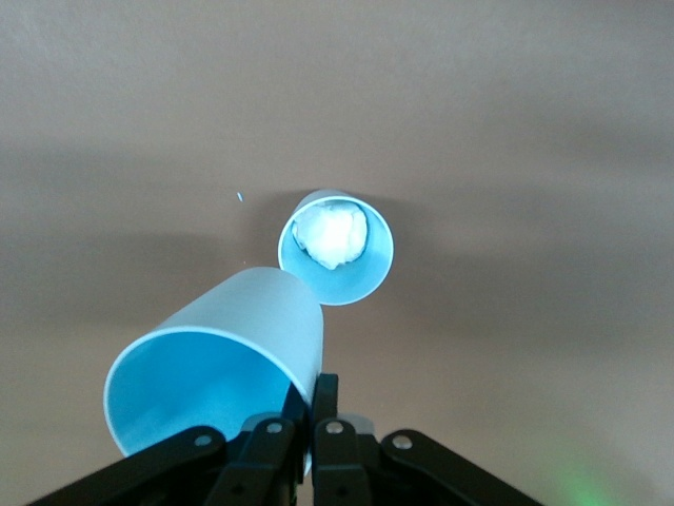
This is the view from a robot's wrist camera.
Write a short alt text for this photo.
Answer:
A black gripper tilts one light blue cup beside another that has something white inside, over a plain grey-brown surface.
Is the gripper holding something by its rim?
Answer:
Yes, it is.
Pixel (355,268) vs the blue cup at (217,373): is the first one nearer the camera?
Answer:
no
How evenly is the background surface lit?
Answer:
Unevenly, with soft shadows and a greenish glow at lower right.
